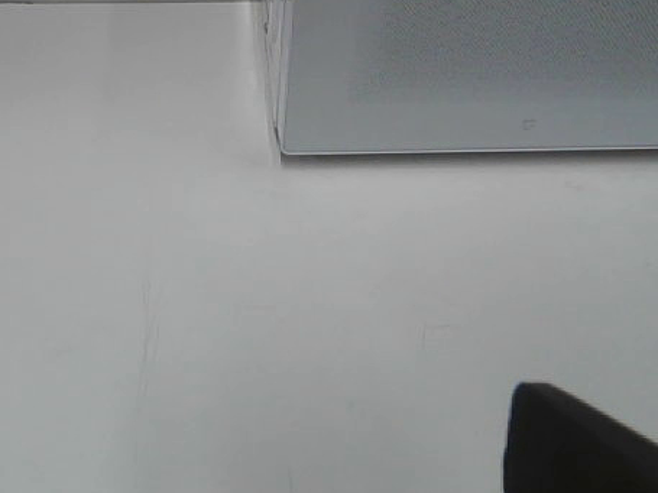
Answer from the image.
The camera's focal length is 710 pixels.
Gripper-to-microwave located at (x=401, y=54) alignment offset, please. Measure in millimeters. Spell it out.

right: one hundred twenty-four millimetres, up: thirty-eight millimetres

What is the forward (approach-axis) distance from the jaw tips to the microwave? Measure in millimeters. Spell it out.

four hundred five millimetres

